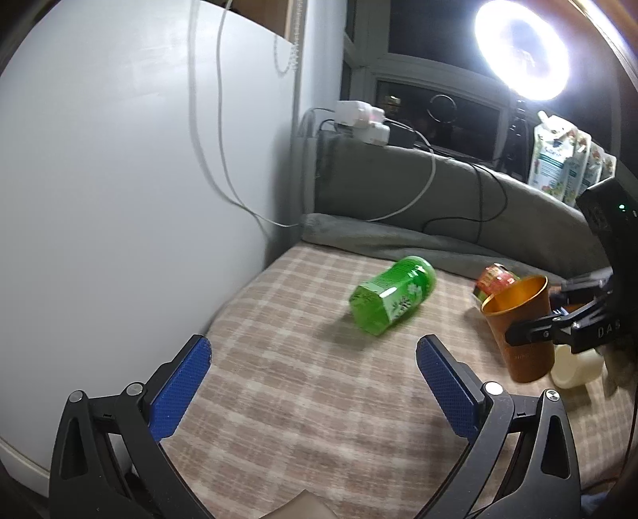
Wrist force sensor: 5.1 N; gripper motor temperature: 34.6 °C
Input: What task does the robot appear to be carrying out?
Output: Picking up or sorting objects
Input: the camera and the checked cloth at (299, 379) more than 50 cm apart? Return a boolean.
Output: false
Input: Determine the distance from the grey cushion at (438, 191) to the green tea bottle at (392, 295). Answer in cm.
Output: Estimated: 25.7 cm.
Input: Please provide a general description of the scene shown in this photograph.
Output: A robot gripper with blue pads on its jaws reaches over a checked, cloth-covered surface beside a white wall. A green bottle lies on the surface, while a second robotic gripper at the right is beside an orange-brown cup and other small items. A bright ring light, cables and several printed pouches are visible near the dark window behind.
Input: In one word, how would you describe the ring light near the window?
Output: Bright
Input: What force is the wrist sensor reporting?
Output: The wrist force sensor is reporting 5.1 N.
